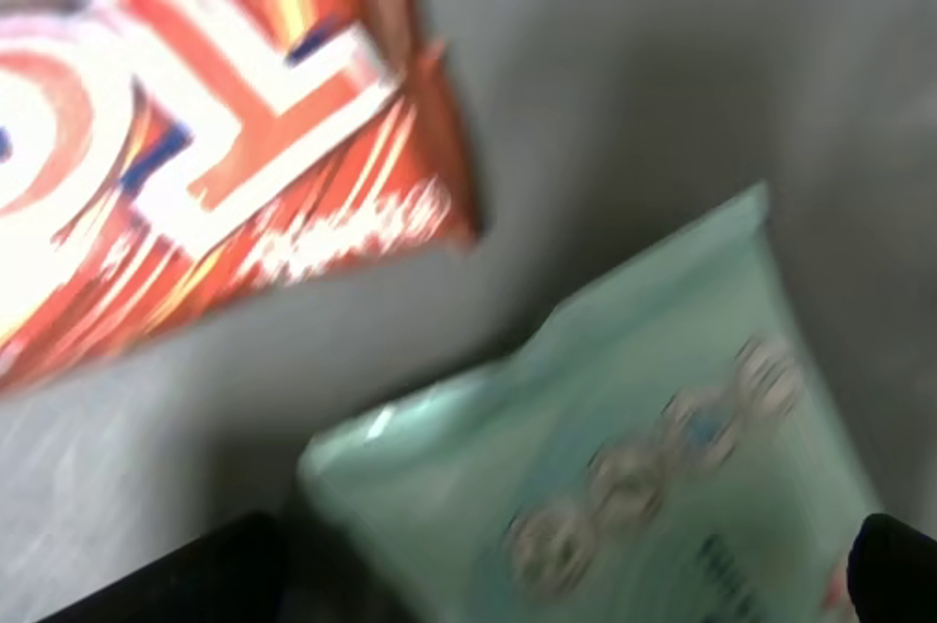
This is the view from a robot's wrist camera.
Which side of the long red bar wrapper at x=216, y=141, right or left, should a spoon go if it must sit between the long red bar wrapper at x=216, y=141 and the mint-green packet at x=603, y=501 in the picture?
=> right
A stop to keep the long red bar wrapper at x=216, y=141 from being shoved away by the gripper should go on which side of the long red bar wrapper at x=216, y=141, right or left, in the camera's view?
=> left
